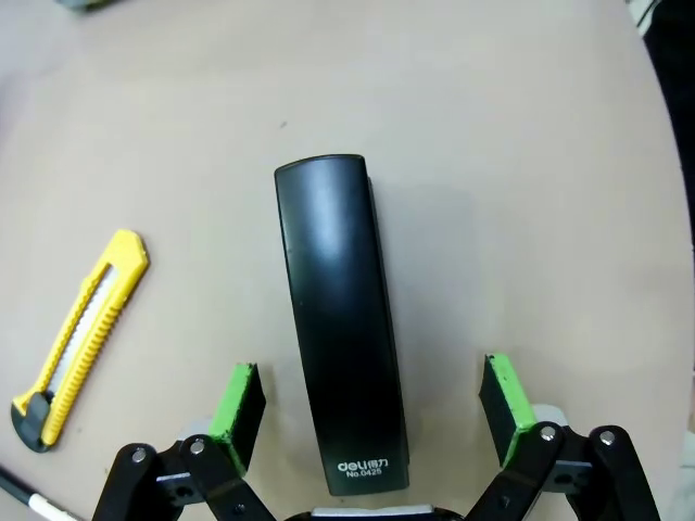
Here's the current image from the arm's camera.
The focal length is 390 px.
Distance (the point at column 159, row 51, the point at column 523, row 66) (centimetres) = 19
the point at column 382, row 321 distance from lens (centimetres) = 11
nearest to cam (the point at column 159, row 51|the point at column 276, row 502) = point at column 276, row 502
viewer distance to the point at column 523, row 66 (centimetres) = 16
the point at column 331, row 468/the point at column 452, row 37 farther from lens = point at column 452, row 37
